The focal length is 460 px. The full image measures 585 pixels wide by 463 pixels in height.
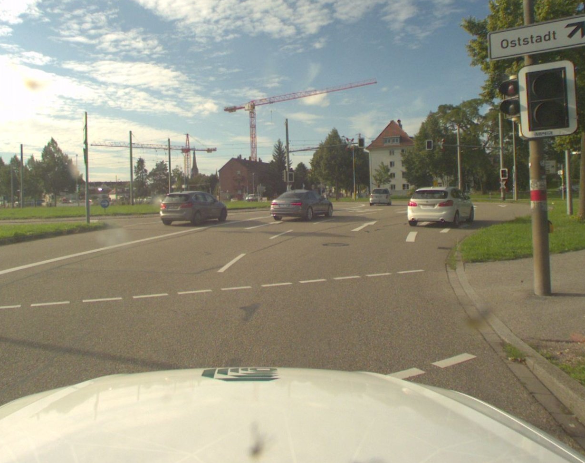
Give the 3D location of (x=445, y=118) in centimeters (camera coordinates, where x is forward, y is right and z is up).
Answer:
(6570, 2050, 1545)

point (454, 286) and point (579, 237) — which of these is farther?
point (579, 237)

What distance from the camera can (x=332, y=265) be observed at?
31.5 ft

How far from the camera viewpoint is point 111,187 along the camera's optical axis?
2905 cm

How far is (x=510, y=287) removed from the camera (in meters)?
7.59

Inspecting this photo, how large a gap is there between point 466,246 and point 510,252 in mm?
858

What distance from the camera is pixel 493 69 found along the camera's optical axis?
22.5 ft

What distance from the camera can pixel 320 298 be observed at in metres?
6.78

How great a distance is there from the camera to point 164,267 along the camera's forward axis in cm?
923

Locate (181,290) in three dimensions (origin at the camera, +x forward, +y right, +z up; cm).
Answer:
(711, -177, -90)

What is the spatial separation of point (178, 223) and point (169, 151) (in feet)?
129

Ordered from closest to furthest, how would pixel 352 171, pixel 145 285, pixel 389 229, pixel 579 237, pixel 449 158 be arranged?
pixel 145 285
pixel 579 237
pixel 389 229
pixel 449 158
pixel 352 171

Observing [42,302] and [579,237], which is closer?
[42,302]

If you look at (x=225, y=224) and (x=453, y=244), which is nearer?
(x=453, y=244)

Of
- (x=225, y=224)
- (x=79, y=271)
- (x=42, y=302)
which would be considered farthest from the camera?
(x=225, y=224)

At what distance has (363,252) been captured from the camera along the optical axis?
37.8 feet

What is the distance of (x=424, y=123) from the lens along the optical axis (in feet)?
207

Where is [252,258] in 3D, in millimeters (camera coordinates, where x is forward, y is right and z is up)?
(10676, -985, -594)

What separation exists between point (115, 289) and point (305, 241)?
25.2 ft

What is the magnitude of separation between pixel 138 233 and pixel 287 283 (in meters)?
10.7

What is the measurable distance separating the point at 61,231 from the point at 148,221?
684 cm

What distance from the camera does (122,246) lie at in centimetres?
1301

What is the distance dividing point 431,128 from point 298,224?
46.3 metres
